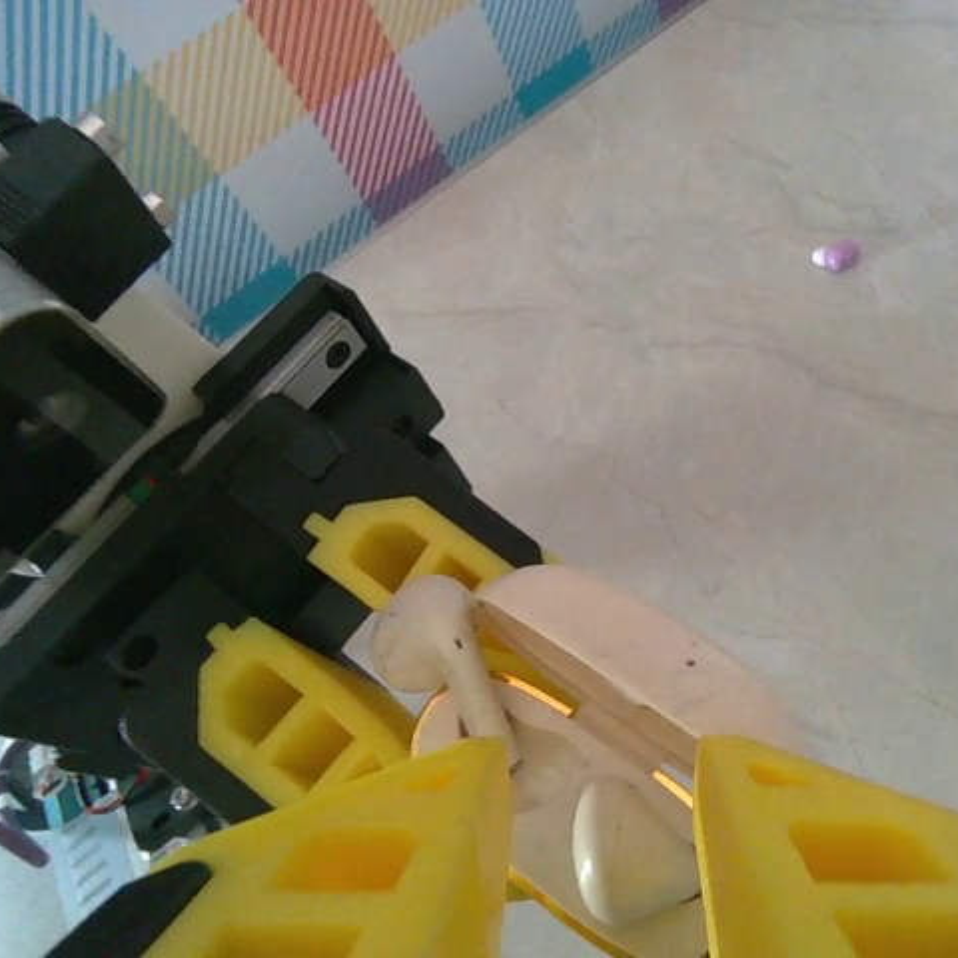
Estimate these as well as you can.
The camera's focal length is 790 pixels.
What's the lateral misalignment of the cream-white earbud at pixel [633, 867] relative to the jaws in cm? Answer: right: 0.4
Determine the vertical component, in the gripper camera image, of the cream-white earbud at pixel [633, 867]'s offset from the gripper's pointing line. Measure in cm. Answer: down: 1.4
